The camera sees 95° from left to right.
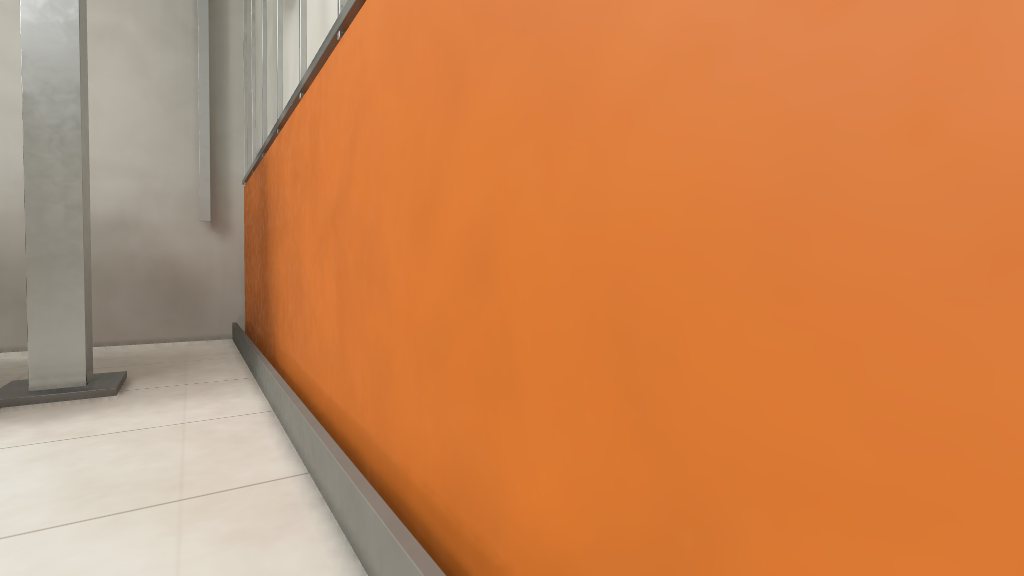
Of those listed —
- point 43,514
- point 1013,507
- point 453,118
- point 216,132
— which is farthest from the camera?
point 216,132

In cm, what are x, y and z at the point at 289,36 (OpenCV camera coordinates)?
(-101.3, -114.5, 215.9)

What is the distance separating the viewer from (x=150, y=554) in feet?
2.663

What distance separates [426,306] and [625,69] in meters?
0.465

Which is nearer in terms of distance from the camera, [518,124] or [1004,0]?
[1004,0]

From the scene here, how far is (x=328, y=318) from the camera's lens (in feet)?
4.193

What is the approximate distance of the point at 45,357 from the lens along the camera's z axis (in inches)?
69.58

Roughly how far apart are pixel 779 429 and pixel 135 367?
112.92 inches

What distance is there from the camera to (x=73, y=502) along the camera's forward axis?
987 millimetres

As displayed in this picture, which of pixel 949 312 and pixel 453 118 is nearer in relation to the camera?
pixel 949 312

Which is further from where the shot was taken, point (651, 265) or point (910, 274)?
point (651, 265)

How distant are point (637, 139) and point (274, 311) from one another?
2085mm

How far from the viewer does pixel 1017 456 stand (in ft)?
0.696

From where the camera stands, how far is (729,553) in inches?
12.86

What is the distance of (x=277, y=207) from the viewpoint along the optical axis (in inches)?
79.10

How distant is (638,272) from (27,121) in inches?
92.92

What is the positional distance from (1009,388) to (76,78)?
2.580 m

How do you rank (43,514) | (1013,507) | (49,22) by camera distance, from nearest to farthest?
(1013,507) → (43,514) → (49,22)

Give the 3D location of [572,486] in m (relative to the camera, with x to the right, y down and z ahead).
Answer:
(0.059, 0.193, 0.461)

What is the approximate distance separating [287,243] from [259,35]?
208.5cm

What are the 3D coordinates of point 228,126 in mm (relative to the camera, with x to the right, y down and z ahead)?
(-1937, -1104, 3242)

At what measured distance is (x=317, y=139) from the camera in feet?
4.491

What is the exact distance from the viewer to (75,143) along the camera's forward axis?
1.793 metres
